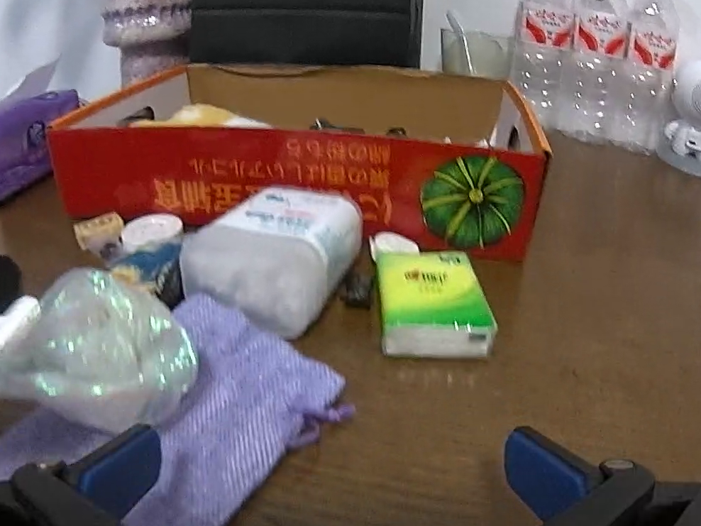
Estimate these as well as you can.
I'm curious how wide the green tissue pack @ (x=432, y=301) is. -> 5.1 cm
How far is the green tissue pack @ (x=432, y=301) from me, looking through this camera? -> 24.0 cm
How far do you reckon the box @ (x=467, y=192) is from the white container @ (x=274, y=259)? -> 12.3 cm
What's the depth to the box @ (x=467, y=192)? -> 28.9 cm
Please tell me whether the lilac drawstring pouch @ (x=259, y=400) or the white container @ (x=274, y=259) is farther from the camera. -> the white container
